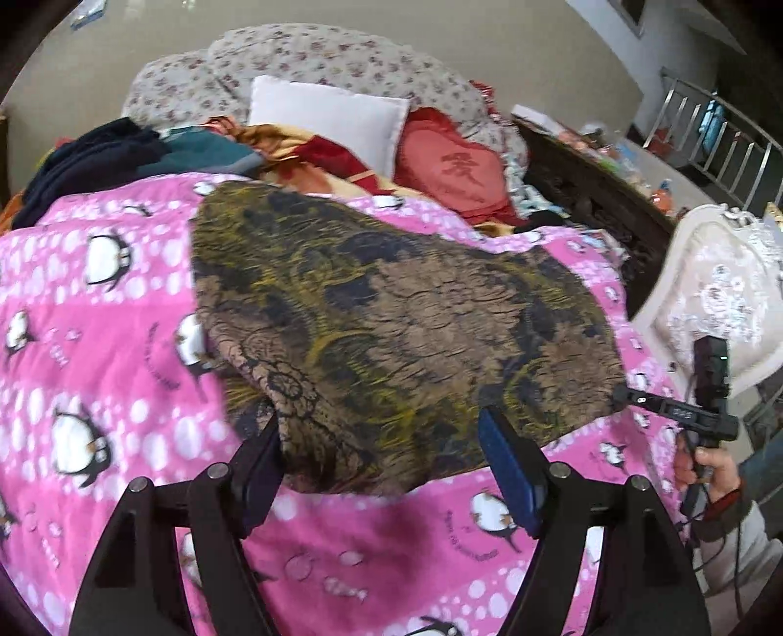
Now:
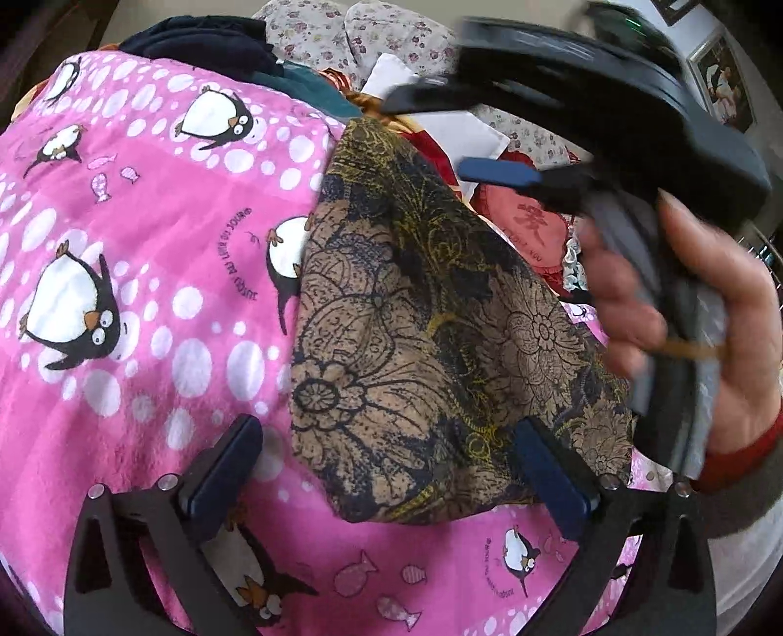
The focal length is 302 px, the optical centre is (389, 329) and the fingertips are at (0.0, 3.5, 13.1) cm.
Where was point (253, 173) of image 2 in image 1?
[148, 293]
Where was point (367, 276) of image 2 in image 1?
[243, 340]
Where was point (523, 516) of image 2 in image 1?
[493, 476]
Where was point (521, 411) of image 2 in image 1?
[446, 385]
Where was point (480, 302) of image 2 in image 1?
[365, 305]
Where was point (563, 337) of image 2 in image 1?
[484, 291]
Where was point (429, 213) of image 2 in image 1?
[289, 252]
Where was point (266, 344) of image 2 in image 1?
[195, 414]
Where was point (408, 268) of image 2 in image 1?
[277, 317]
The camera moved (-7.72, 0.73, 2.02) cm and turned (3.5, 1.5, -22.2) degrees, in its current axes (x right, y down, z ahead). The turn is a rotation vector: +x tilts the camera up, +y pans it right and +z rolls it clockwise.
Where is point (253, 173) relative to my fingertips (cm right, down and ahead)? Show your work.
Match in image 1: (148, 293)
Lens distortion: too large to triangulate
Estimated depth ≈ 14.1 cm
Right of the camera ≈ -7.7 cm
Down from the camera ≈ -8.8 cm
Offset = (right, down, depth) − fingertips = (-7.7, -8.8, 14.1) − (0.0, 3.5, 13.1) = (-7.7, -12.3, 1.0) cm
Between the fingers? no
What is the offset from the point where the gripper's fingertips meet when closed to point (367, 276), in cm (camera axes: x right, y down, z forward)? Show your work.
Match in image 1: (243, 340)
Lens distortion: too large to triangulate
Estimated depth ≈ 12.8 cm
Right of the camera = (x − centre x) × depth / focal length = (367 − 389) × 12.8 / 302 = -0.9 cm
Down from the camera = (y − centre y) × depth / focal length = (276 − 329) × 12.8 / 302 = -2.2 cm
Offset = (right, down, depth) − fingertips = (-0.9, -2.2, 12.8) − (0.0, 3.5, 13.1) = (-0.9, -5.7, -0.3) cm
Between the fingers? no
